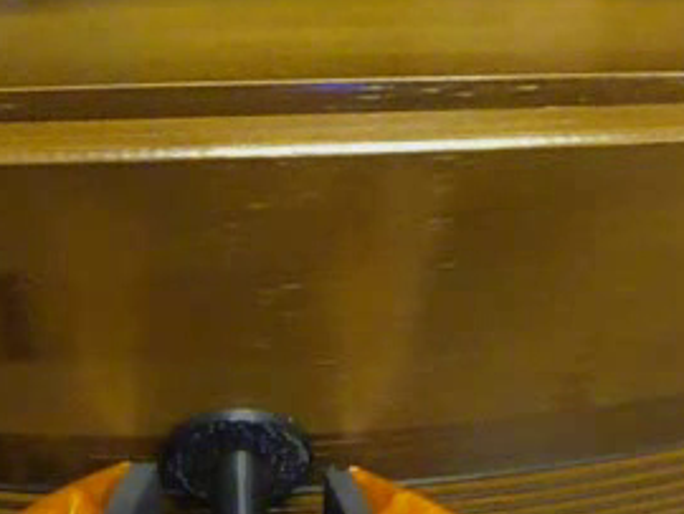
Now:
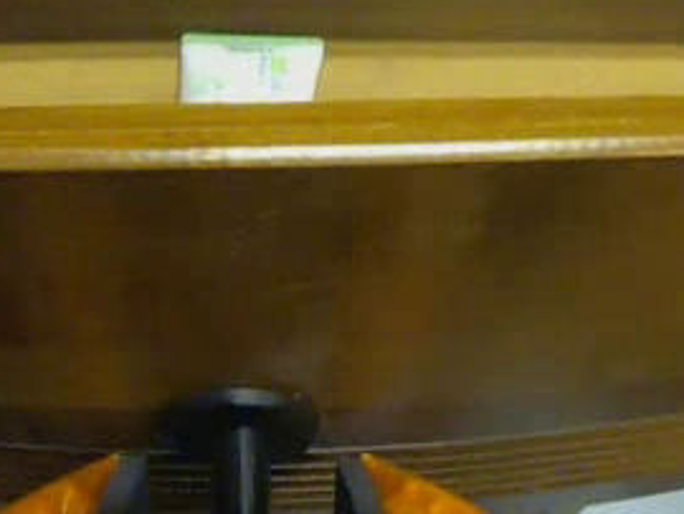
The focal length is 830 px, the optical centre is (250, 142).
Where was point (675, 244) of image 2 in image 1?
moved
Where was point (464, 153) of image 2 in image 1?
moved
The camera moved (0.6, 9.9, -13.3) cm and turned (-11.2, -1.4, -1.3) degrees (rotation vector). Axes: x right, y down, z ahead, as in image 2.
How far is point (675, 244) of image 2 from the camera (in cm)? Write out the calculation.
In image 1: it moved, so can't triangulate
Estimated depth: about 12.1 cm
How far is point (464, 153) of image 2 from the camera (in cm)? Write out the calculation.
In image 1: it moved, so can't triangulate
Estimated depth: about 11.1 cm
